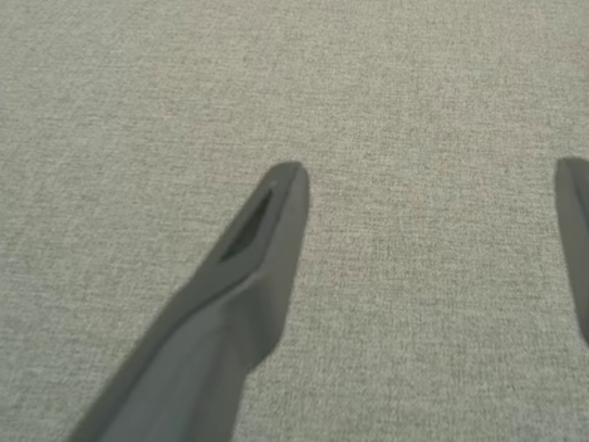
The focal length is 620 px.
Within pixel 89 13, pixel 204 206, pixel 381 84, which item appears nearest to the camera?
pixel 204 206

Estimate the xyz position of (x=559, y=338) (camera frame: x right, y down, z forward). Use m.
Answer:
(0.080, 0.036, 0.186)

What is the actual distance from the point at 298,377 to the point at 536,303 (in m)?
0.08

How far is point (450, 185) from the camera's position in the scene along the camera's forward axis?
0.23 m

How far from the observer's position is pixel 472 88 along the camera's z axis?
0.26 m

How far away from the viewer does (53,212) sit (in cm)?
23.5

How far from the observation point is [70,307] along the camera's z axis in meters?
0.21

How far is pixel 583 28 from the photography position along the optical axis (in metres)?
0.29

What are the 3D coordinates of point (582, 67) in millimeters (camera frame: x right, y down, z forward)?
(134, -71, 268)

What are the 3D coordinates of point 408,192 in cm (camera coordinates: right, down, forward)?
(4.2, -1.0, 22.6)

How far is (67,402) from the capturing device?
0.20 m

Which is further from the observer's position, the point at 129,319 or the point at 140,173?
the point at 140,173

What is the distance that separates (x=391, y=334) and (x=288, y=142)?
0.298 feet

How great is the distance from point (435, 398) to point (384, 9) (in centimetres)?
20.8

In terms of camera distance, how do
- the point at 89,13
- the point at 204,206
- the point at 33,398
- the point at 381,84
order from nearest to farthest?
the point at 33,398
the point at 204,206
the point at 381,84
the point at 89,13

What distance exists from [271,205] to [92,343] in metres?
0.12

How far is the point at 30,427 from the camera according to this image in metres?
0.19

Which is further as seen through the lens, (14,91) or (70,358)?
(14,91)

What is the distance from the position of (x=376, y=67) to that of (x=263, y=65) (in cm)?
5.1

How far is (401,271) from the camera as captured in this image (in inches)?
8.09

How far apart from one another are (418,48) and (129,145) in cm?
13.6

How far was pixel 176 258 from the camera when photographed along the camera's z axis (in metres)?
0.22

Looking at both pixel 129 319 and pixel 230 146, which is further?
pixel 230 146
